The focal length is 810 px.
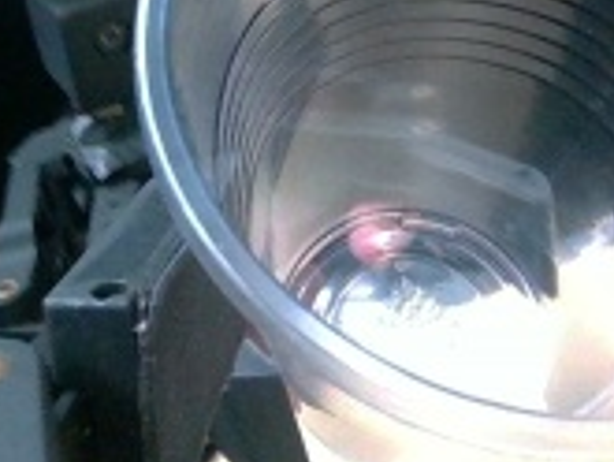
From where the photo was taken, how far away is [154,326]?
0.252 feet

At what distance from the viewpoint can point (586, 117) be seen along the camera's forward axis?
134 millimetres

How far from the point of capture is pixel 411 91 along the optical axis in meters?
0.143

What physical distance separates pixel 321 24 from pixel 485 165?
53 mm

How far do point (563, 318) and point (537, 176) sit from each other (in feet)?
0.093

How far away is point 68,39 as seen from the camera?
0.656ft

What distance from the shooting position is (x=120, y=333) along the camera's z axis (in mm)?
75

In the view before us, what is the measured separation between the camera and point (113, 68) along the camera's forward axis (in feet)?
0.684

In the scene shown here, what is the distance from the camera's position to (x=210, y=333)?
91 millimetres

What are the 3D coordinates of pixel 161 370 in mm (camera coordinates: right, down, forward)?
(-13, 13, 79)

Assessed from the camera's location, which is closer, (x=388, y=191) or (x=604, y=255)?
(x=604, y=255)

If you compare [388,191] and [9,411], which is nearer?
[9,411]

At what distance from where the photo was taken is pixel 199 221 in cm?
6.6

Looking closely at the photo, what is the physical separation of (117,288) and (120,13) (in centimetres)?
14.2

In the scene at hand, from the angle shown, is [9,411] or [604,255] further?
[604,255]

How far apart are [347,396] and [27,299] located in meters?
0.112

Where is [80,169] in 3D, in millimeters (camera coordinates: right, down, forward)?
(-54, -15, 203)
